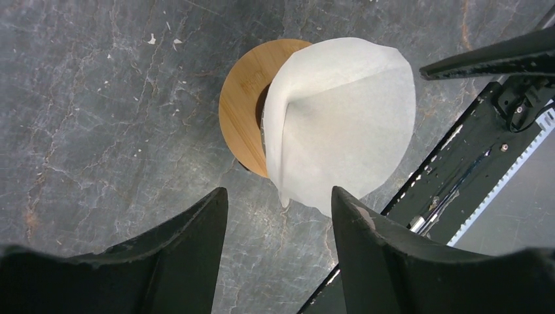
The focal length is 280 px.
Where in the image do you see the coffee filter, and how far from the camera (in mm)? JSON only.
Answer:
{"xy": [340, 125], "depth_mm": 194}

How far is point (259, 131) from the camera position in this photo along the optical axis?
239 millimetres

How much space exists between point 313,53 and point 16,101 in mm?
309

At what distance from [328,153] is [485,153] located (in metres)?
0.334

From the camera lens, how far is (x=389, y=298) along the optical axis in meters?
0.068

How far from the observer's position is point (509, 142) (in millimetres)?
408

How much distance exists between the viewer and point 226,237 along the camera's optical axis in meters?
0.350

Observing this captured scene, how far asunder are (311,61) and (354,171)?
3.18 inches

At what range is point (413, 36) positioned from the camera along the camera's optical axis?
35.2 centimetres

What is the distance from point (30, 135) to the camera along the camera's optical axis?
28.7 centimetres

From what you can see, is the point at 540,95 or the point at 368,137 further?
the point at 540,95

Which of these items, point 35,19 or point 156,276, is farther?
point 35,19

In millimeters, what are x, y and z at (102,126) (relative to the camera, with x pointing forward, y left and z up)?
(299, 191, 33)

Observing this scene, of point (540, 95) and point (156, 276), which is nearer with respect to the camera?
point (156, 276)

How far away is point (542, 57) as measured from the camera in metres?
0.101

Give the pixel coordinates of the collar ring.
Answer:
(242, 111)

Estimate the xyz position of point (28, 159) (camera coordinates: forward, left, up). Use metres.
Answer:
(0.290, 0.262, -0.002)

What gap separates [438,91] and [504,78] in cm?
10.6

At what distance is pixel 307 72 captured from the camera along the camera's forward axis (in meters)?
0.159
